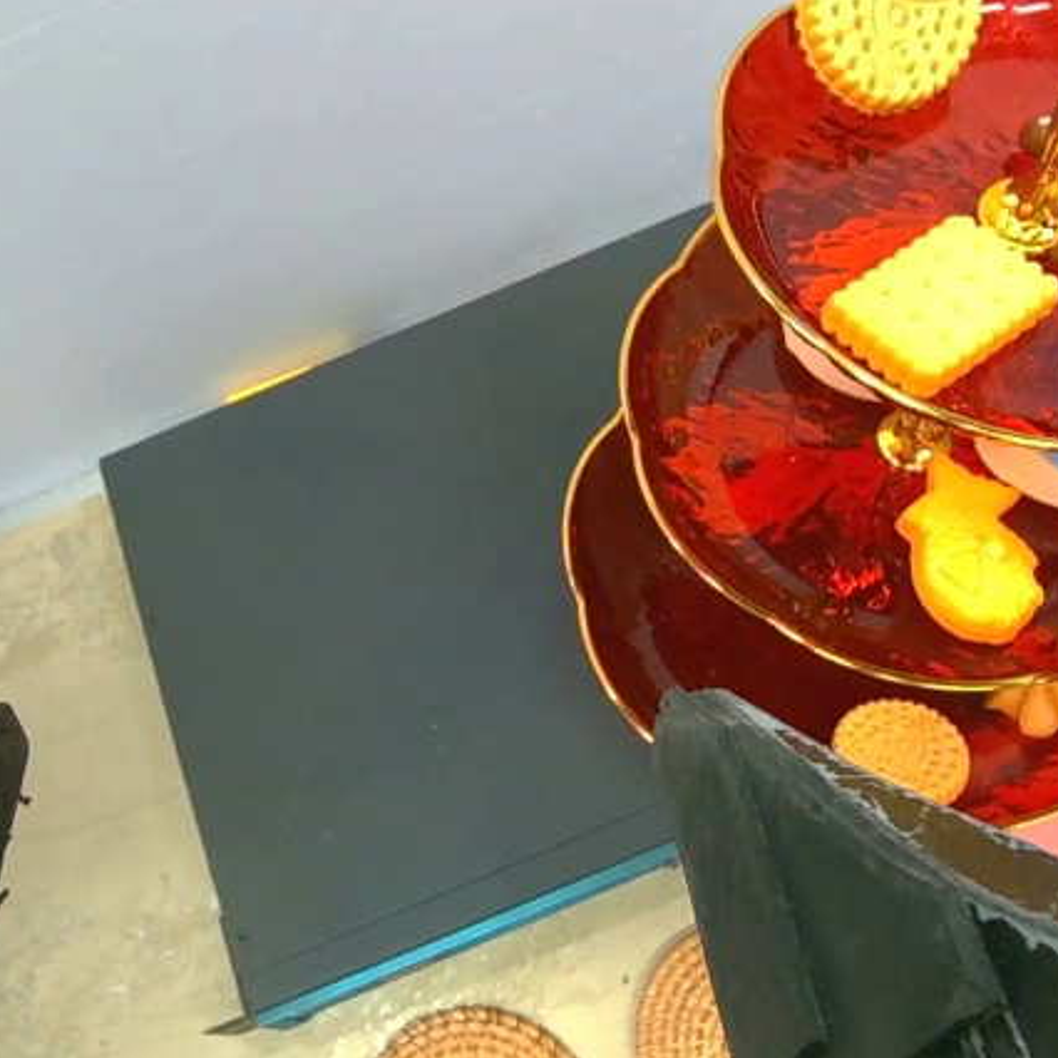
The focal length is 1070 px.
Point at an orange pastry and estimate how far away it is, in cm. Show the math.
Position in the image: (972, 562)
Edge pixels: (939, 455), (997, 642)
Span in the image = √((997 - 939)² + (642 - 455)²) = 196 px
Real span ≈ 6.3 cm
Depth = focal length · real span / span in the image = 1070 · 6.3 / 196 = 34.4 cm
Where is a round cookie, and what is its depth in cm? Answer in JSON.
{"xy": [897, 736], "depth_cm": 40.8}
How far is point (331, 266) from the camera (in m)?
0.572
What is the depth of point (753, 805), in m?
0.113
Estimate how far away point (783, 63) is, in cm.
27.2
